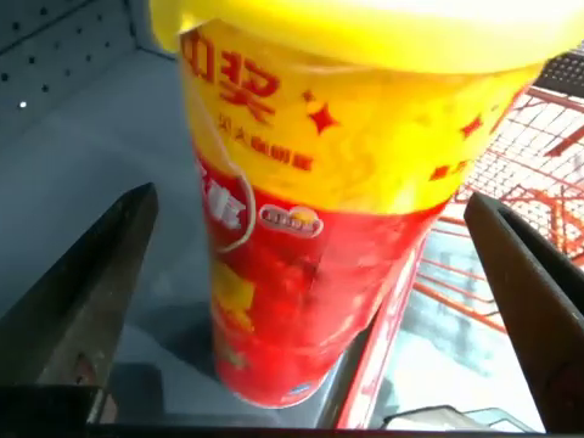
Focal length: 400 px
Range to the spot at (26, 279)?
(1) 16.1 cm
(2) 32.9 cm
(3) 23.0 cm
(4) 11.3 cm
3

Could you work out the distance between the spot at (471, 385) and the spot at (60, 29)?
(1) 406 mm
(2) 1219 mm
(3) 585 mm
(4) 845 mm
2

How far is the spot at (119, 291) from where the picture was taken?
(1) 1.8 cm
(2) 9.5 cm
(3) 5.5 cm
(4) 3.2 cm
2

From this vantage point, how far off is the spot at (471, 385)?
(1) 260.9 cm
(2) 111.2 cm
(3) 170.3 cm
2

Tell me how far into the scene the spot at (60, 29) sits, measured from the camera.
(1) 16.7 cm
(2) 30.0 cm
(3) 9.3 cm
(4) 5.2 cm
2

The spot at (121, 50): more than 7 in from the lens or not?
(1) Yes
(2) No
1

